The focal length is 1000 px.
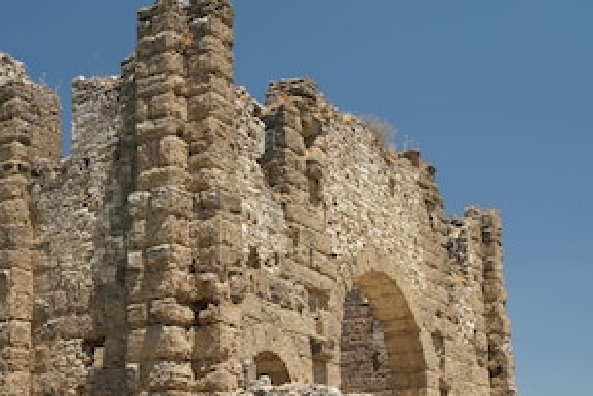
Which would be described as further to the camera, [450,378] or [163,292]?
[450,378]

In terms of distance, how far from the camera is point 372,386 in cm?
1961

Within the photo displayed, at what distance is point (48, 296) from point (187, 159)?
296 centimetres

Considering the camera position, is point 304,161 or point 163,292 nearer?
point 163,292

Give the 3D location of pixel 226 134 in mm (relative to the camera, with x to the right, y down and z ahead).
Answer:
(-958, -869, 13777)

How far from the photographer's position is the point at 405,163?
2010cm

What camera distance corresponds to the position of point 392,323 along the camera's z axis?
1867cm

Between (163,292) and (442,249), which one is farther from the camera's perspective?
(442,249)

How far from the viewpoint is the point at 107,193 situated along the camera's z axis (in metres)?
14.1

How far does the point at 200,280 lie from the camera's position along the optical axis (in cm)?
1289

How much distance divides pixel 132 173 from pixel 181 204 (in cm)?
120

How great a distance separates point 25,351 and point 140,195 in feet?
9.52

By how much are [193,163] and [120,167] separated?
4.38 ft

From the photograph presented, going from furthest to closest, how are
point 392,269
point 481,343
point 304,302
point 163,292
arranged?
point 481,343 > point 392,269 > point 304,302 > point 163,292

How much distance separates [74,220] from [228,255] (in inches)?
107

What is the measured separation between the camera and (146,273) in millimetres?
12939

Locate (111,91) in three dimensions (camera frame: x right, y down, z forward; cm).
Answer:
(-270, -157, 1460)

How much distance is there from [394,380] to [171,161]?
7420 mm

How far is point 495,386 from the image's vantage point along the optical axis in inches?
876

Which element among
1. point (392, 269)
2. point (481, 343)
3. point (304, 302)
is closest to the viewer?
point (304, 302)

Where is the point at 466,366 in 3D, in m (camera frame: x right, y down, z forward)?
(3.45, 3.44, 20.85)

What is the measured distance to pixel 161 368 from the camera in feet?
40.7

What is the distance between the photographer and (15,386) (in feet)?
44.8
